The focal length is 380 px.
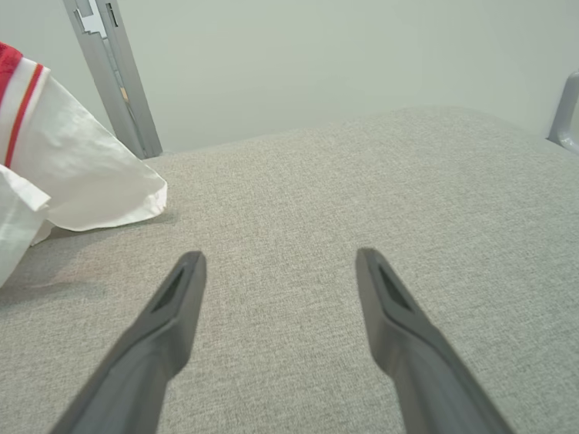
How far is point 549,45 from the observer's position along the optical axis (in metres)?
0.840

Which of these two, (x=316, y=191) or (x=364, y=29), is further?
(x=364, y=29)

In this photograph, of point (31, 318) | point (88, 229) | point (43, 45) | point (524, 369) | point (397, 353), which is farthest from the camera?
point (43, 45)

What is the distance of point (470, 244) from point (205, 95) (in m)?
0.579

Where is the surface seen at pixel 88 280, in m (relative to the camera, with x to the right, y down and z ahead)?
(-0.138, 0.044, 0.251)

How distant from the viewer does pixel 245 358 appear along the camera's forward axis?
198 millimetres

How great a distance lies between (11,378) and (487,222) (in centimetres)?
31.6

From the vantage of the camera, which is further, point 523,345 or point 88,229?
point 88,229

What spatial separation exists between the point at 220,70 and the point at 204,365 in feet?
1.988

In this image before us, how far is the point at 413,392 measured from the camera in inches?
2.76

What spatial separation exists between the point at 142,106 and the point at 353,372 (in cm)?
64.8

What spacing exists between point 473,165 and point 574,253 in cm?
12.2

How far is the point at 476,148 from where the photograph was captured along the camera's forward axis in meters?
0.375

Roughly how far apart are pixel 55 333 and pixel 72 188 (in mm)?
105

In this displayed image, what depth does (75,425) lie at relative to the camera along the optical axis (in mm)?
56

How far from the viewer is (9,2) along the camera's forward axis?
1.813ft

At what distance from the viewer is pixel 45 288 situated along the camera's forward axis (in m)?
0.247

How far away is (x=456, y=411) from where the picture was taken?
6.4 cm

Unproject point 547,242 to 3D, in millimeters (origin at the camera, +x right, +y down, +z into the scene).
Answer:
(169, 17, 258)

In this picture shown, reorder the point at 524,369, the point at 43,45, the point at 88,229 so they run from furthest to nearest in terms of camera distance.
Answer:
the point at 43,45 → the point at 88,229 → the point at 524,369

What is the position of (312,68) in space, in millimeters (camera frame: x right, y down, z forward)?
(43, -279, 729)

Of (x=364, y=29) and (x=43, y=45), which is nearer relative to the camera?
(x=43, y=45)

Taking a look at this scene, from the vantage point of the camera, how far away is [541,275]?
23.4 cm
